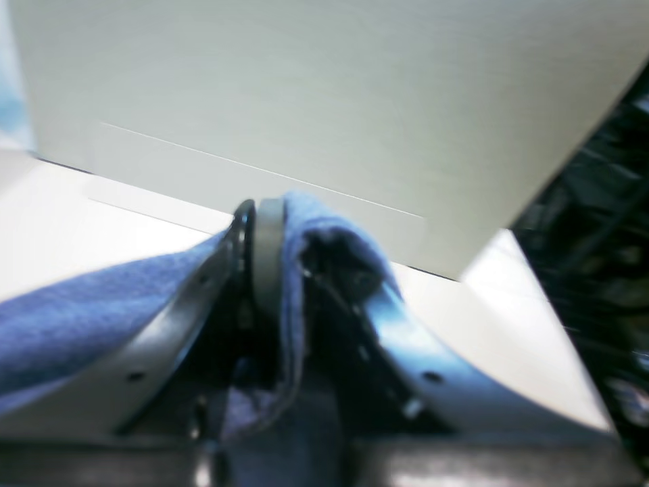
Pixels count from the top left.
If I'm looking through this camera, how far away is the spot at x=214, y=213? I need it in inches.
21

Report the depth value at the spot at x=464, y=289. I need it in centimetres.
61

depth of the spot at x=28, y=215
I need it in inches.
17

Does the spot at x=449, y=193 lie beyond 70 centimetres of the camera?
No

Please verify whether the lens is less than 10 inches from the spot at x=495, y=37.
No

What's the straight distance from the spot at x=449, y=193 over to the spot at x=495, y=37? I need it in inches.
8

